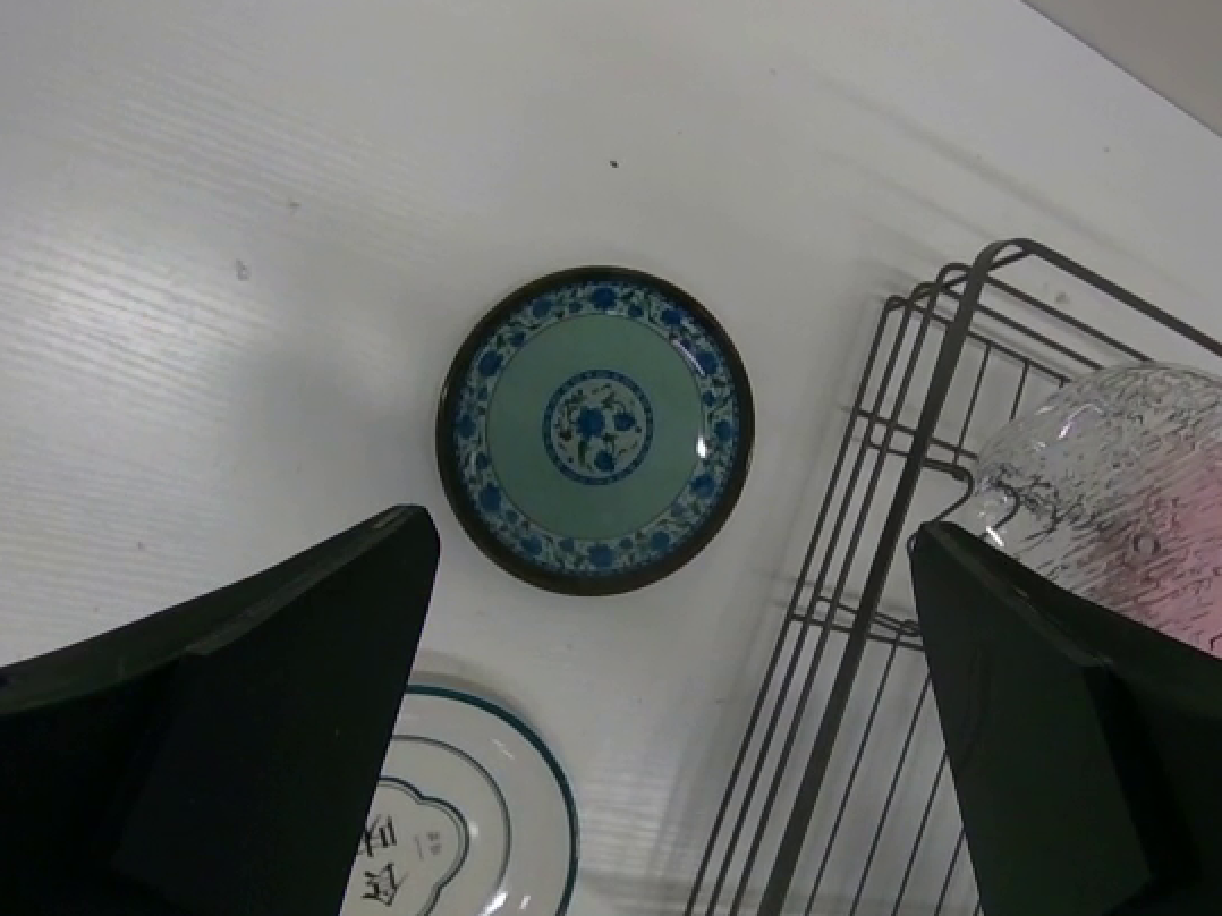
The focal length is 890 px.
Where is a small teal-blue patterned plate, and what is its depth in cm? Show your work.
Location: (597, 413)
Edge pixels: (480, 545), (709, 316)
Apparent span = √((709 − 480)² + (545 − 316)²) = 324 px
Actual span ≈ 14.9 cm
Depth = focal length × actual span ÷ apparent span = 890 × 14.9 ÷ 324 = 40.9 cm
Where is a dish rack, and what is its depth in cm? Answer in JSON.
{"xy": [833, 864], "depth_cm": 50.1}
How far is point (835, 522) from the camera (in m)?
0.48
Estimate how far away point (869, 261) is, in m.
0.47
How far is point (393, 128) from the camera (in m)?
0.37
